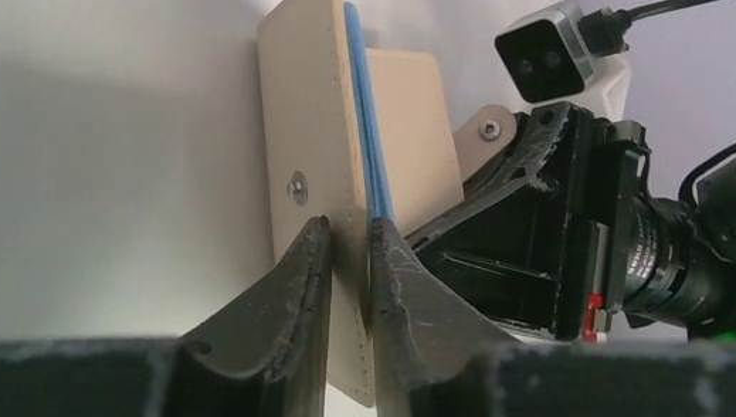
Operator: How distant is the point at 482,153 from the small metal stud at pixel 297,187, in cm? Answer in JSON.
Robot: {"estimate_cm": 13.6}
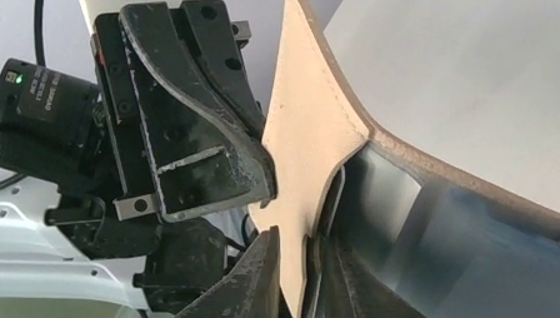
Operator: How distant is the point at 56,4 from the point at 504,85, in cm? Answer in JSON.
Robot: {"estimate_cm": 51.4}
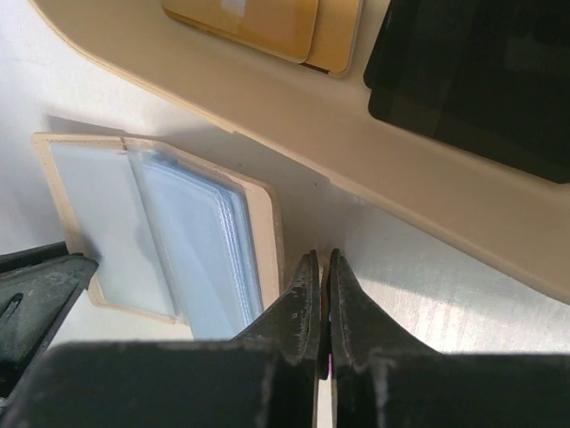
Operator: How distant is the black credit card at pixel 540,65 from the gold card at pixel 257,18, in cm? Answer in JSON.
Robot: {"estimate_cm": 7.5}
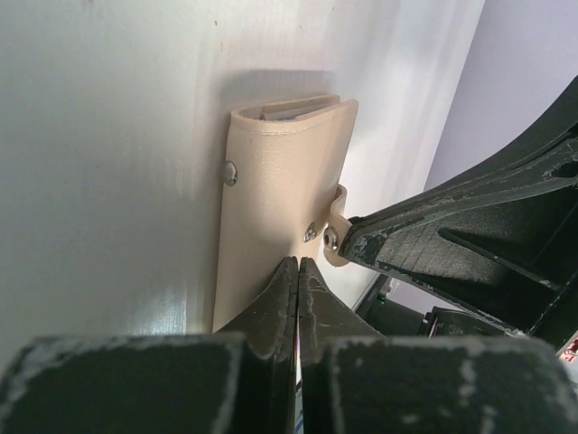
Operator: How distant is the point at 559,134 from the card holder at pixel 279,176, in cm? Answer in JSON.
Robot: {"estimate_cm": 11.0}
